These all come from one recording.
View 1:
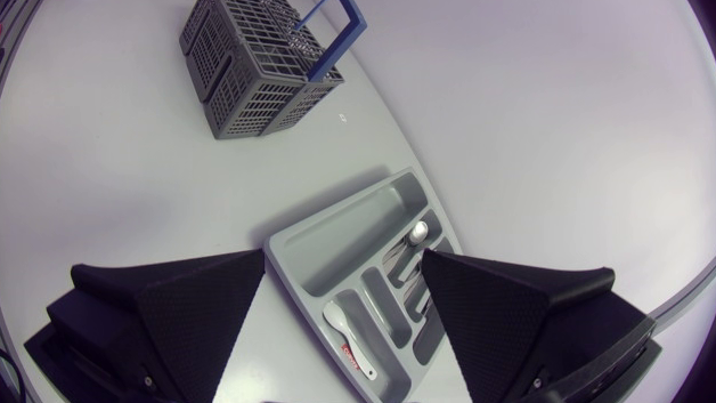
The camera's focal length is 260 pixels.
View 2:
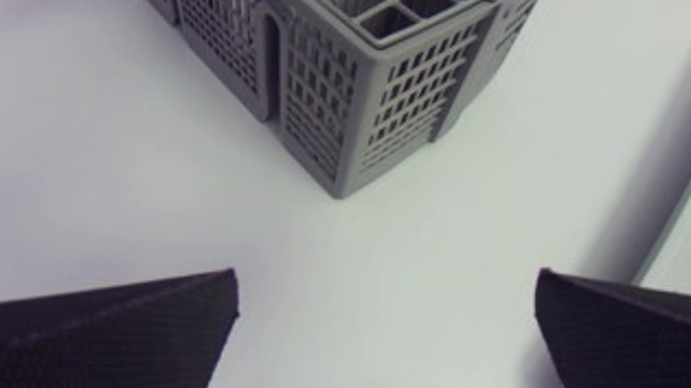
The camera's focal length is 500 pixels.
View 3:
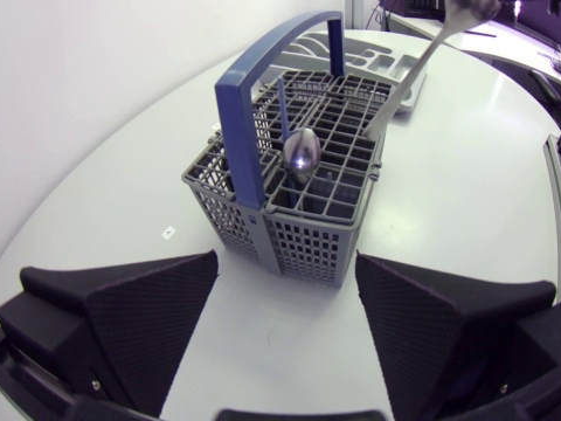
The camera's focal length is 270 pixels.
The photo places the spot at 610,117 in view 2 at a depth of 307 millimeters.
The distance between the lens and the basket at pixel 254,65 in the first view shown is 203 millimeters.
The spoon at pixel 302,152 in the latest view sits 178 millimeters from the camera.
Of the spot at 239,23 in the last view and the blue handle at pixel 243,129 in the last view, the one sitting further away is the spot at 239,23 in the last view.
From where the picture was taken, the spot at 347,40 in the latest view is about 595 millimeters away.
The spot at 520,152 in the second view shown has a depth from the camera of 286 millimeters.
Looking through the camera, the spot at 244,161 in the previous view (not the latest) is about 265 millimeters away.
